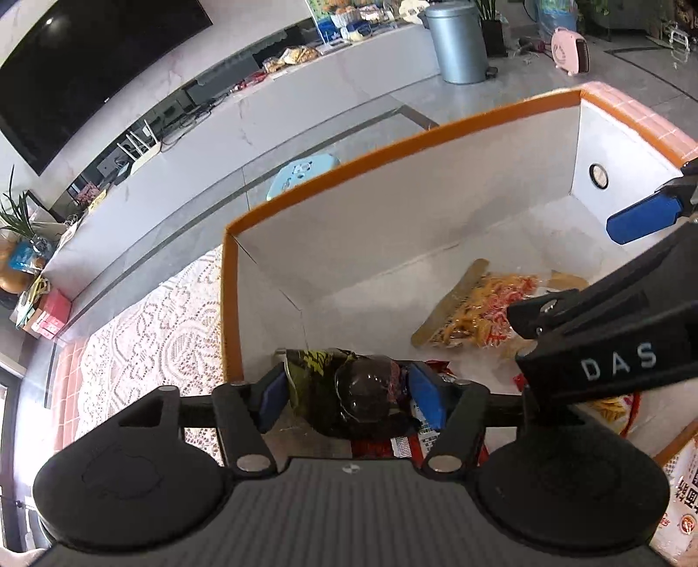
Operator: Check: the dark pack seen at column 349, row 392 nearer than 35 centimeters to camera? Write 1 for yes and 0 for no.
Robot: 1
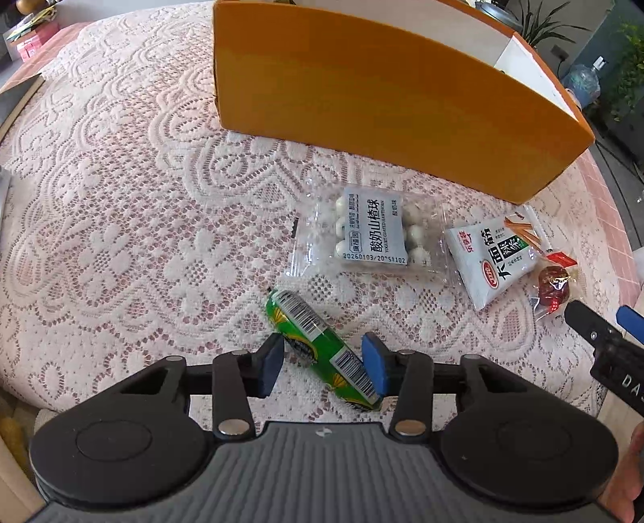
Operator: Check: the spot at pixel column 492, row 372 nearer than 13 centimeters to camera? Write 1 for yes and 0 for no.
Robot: 1
